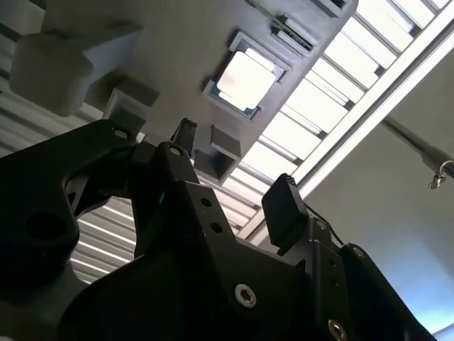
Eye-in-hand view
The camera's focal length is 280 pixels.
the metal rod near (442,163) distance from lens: 41.7 centimetres
